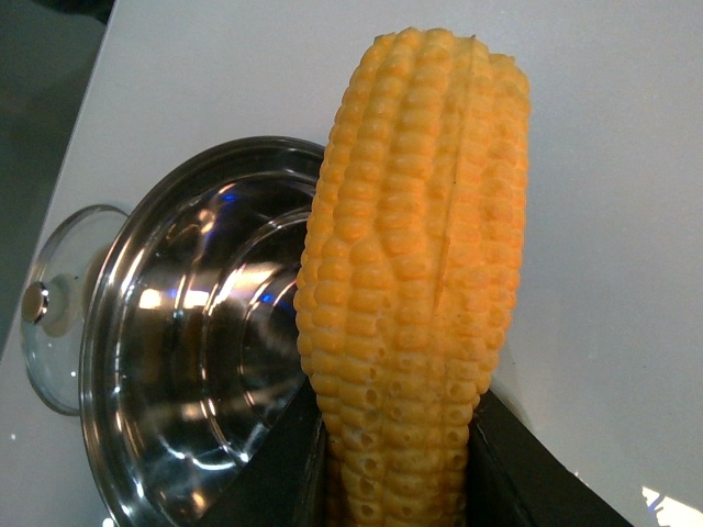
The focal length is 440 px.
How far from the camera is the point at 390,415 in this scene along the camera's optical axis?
70 mm

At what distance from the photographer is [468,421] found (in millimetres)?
72

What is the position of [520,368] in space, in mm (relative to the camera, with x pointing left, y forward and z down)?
(-111, 288, 66)

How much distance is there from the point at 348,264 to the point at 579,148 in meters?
0.281

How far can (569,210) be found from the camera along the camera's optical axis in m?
0.292

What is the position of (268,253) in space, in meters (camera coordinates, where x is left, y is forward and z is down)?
(0.065, 0.343, -0.012)

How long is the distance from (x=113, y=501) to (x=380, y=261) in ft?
0.917

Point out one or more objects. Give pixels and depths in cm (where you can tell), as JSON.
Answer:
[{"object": "pot", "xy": [121, 461], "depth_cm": 27.7}, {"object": "glass lid", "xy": [60, 318]}, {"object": "corn", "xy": [412, 275], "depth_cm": 7.0}]

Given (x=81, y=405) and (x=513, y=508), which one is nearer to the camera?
(x=513, y=508)

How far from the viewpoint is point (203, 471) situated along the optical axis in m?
0.306

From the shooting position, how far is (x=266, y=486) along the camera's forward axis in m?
0.061

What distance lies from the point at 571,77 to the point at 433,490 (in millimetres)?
321

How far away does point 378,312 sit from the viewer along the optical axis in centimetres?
7.1

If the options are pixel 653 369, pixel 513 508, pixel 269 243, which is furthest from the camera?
pixel 269 243

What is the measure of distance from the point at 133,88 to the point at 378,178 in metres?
0.538

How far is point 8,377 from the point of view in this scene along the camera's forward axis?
1.713 ft

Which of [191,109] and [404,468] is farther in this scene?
[191,109]

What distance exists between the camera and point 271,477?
2.46 inches
